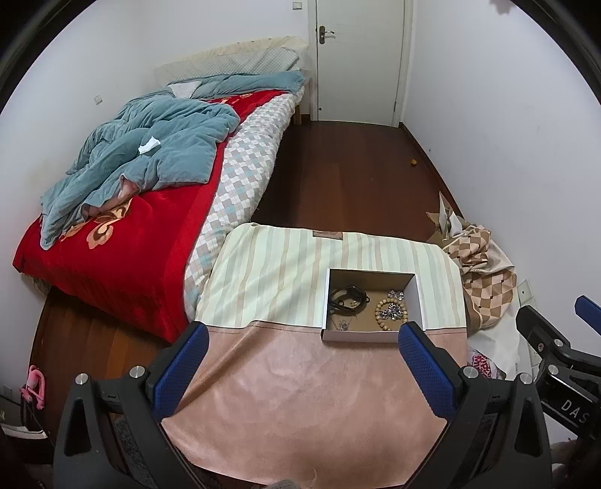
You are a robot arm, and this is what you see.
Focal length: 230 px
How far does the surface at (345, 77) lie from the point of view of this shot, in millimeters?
Looks like 1638 mm.
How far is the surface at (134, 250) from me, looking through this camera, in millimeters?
Maybe 470 mm.
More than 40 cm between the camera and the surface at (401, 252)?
Yes.
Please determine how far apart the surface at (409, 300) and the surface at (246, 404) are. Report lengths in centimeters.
Around 36.5 cm.
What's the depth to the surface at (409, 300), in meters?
That's 0.418 m.
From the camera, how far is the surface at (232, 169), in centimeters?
I'd say 70.0 cm.
